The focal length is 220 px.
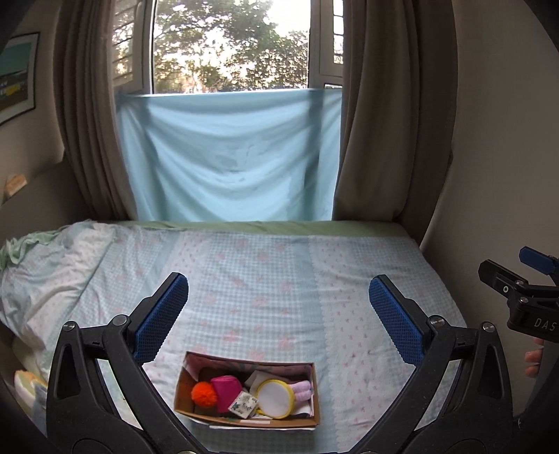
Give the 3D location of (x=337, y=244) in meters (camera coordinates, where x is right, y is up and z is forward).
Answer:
(0.249, -0.131, 0.899)

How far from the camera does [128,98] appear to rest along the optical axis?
0.85 meters

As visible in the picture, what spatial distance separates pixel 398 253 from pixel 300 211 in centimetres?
62.5

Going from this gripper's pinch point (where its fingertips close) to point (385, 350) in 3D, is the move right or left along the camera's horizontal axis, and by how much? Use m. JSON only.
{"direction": "right", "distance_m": 0.323}

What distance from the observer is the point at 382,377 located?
42.6 centimetres

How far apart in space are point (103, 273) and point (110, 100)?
836 millimetres

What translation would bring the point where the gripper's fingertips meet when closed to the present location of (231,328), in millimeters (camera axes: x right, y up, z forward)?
(-147, -315, 456)

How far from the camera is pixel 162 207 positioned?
1.24m

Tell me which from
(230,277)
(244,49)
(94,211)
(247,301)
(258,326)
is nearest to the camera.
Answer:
(258,326)

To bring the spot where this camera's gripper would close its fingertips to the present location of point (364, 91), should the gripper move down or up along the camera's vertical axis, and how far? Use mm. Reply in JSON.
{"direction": "up", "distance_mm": 530}

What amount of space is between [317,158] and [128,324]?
1.14m

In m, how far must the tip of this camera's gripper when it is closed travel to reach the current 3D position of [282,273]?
0.67

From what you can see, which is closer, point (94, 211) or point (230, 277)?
point (230, 277)

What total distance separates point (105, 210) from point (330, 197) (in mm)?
1374

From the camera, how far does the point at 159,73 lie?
85.6 centimetres

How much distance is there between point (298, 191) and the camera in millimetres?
1219

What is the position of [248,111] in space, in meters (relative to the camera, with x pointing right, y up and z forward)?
(-0.154, 0.506, 0.966)

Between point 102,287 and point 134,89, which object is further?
point 134,89

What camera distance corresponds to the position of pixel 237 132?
101.9 centimetres

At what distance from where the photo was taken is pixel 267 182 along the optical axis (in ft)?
3.84

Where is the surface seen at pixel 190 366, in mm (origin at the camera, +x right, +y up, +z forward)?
(-225, -383, 407)

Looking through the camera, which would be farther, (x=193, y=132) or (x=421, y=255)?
(x=193, y=132)

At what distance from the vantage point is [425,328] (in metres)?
0.06

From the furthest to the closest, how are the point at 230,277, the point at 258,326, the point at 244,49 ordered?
1. the point at 244,49
2. the point at 230,277
3. the point at 258,326

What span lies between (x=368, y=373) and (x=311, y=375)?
19.1 centimetres

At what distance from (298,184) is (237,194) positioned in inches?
13.60

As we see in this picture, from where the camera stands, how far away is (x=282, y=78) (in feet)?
3.05
